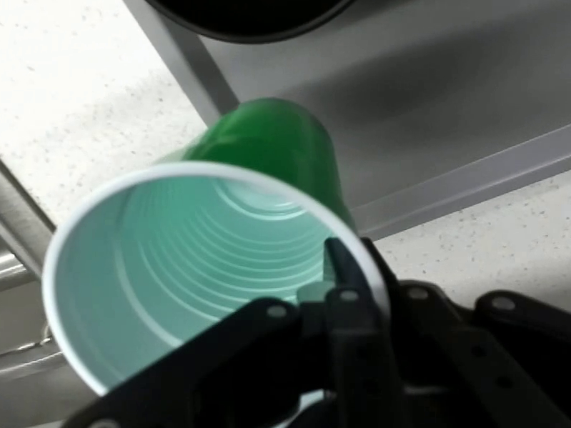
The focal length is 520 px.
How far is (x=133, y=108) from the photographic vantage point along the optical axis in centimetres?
31.3

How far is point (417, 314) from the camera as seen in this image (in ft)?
0.389

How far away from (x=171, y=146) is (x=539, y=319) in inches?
10.09

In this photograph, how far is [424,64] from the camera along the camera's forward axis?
11.62 inches

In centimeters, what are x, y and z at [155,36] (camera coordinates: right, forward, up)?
(-6.8, 27.0, 9.3)

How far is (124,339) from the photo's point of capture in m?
0.170

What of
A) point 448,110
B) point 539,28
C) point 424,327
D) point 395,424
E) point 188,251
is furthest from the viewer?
point 448,110

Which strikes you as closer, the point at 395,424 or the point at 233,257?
the point at 395,424

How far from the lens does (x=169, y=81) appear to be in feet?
0.994

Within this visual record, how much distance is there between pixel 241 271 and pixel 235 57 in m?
0.134

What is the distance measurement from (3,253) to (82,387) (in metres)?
0.170

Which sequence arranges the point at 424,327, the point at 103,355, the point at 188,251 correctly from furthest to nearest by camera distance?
the point at 188,251, the point at 103,355, the point at 424,327

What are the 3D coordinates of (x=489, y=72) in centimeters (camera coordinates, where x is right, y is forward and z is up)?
(11.4, 29.8, 7.9)

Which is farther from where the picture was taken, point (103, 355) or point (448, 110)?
point (448, 110)

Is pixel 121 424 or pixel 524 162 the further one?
pixel 524 162

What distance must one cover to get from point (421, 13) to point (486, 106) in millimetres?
70

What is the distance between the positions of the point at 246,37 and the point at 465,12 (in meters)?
0.127

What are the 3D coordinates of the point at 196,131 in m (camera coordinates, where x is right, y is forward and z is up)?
(-0.056, 0.323, 0.051)

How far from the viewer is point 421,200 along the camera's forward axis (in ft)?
1.121

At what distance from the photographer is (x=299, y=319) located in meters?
0.118

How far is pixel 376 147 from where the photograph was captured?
32.6 cm

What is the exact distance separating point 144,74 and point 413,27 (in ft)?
0.499

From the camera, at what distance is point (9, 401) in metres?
0.498
